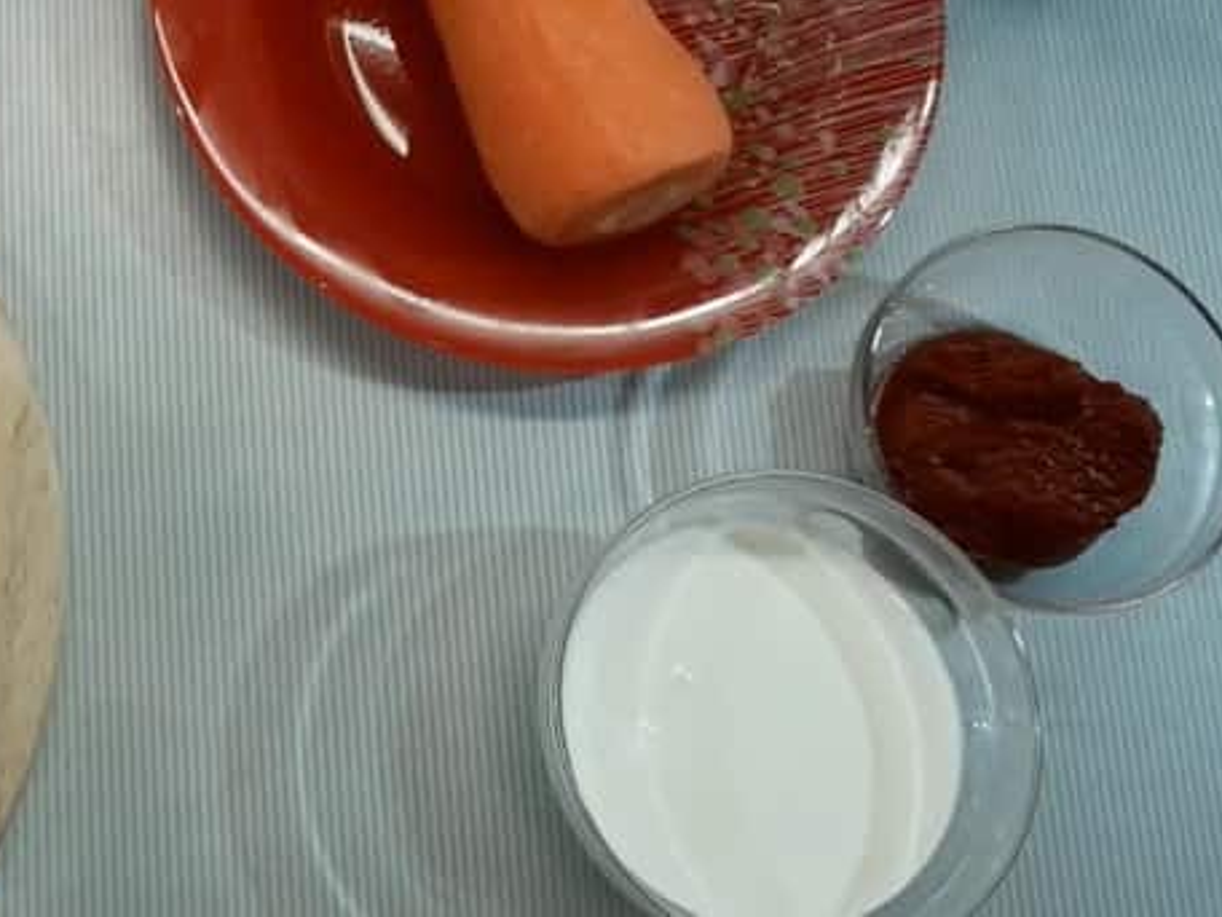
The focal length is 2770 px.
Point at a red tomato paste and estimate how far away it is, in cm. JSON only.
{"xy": [1014, 446], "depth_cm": 65.3}
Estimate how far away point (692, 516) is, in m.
0.643
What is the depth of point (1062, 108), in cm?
73.4
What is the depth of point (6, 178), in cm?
70.5
